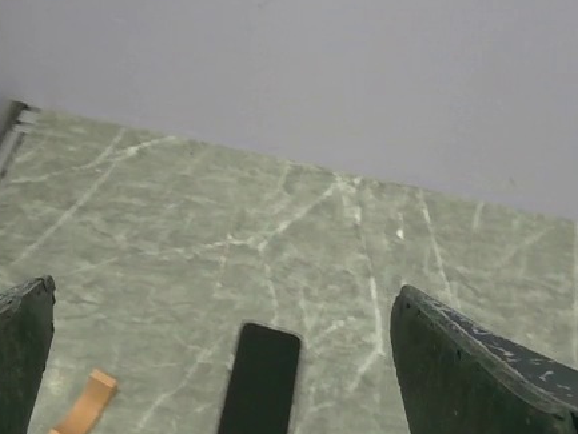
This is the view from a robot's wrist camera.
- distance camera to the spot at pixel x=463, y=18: 635 mm
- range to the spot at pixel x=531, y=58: 668 mm
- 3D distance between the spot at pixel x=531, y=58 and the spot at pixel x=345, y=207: 280 mm
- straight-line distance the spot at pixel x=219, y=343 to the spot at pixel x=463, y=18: 437 mm
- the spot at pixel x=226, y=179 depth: 756 mm
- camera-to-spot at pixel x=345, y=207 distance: 775 mm
